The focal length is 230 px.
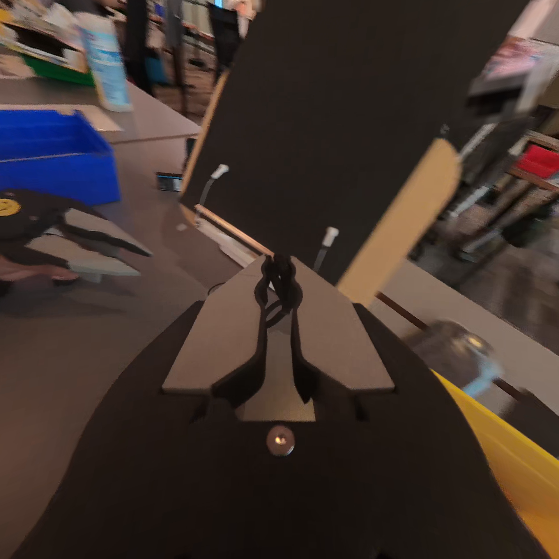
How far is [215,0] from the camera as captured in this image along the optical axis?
3.744 metres

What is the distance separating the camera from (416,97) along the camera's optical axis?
0.823 ft

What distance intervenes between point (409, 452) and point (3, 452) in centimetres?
36.2

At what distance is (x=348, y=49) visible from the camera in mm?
273

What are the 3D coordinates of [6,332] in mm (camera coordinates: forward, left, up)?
(290, 338, -65)

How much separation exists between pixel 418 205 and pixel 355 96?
14.6cm

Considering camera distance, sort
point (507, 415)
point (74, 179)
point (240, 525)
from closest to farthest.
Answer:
point (240, 525), point (507, 415), point (74, 179)

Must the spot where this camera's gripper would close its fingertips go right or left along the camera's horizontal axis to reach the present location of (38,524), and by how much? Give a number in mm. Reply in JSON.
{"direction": "left", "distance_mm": 43}

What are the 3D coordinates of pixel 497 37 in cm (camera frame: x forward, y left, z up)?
(22.6, -21.0, 23.3)

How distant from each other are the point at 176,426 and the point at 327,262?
0.270 m

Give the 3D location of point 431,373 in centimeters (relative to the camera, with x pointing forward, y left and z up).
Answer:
(6.8, -4.4, -2.7)

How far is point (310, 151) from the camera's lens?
11.64 inches

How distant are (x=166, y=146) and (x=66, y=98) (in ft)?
1.402

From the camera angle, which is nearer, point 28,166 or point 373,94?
point 373,94

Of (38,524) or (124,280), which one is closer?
(38,524)

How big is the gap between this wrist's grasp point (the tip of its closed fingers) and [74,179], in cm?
47.3

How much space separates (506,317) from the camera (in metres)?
1.669

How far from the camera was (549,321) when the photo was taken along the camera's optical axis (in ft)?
5.709

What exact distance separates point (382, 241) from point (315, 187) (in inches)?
4.18

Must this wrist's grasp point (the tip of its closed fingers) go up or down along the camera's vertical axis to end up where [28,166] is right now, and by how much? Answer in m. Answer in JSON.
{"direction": "up", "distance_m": 0.160}

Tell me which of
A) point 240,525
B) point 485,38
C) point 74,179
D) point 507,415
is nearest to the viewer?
point 240,525

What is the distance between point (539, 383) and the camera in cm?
40.1

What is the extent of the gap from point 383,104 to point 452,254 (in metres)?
2.282

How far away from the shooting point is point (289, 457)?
4.7cm

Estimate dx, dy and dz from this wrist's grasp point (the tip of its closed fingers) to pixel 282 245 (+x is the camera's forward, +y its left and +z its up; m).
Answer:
(0.171, -0.005, 0.032)

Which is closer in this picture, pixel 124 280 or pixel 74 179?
pixel 124 280

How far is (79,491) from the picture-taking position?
45mm
